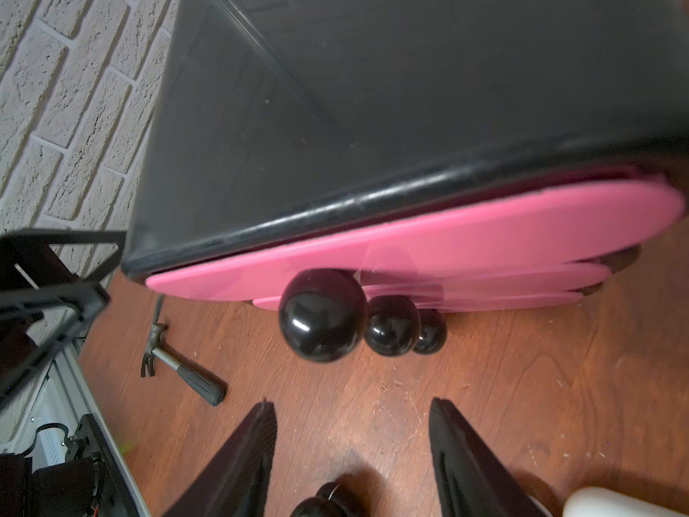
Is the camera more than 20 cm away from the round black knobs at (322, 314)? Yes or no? No.
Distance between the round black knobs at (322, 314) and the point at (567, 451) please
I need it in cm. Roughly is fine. Approx. 19 cm.
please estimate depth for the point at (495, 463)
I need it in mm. Approx. 68 mm.
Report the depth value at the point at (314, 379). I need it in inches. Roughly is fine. Approx. 11 in.
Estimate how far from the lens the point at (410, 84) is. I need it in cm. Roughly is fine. Approx. 6 cm.
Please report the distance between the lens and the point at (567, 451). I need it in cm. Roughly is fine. Approx. 17 cm.
